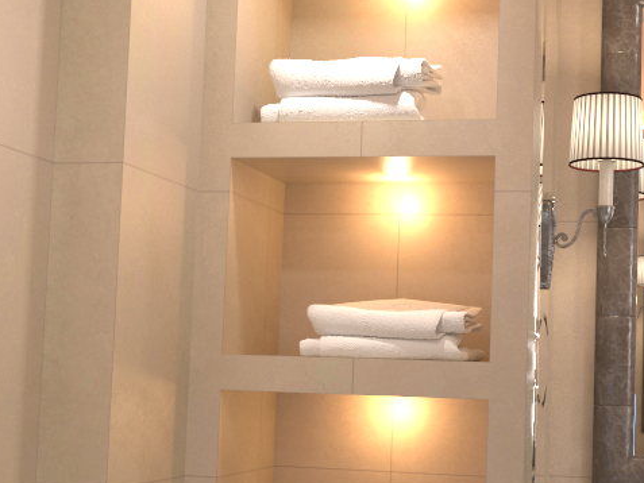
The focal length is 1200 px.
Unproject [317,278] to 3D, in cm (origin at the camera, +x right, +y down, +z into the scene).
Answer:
(-1, 9, 304)

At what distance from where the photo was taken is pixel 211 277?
2.72 metres

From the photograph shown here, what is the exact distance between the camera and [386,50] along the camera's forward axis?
3057mm

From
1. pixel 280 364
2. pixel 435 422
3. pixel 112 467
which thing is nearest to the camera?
pixel 112 467

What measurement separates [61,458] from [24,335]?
0.25m

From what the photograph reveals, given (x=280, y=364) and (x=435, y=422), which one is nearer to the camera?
(x=280, y=364)

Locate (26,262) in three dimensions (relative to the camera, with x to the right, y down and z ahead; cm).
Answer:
(-56, 4, 235)

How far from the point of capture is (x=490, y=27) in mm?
2983

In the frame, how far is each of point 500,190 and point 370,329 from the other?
42cm

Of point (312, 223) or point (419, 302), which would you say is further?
point (312, 223)

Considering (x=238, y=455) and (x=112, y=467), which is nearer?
(x=112, y=467)

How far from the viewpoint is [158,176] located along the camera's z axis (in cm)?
256

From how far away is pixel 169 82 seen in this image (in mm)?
2610

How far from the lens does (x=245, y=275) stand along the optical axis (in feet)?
9.28

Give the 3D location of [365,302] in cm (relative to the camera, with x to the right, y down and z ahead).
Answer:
(10, 14, 280)

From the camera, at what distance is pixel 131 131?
8.01ft

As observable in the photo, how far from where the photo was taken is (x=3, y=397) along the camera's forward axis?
2276 millimetres

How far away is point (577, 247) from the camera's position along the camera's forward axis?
2.98m

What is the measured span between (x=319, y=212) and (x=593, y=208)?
27.3 inches

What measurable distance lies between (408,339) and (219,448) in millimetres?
488

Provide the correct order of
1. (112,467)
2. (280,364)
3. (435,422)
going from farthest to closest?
(435,422)
(280,364)
(112,467)

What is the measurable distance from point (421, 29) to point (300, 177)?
0.49m

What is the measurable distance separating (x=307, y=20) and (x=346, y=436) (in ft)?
3.52
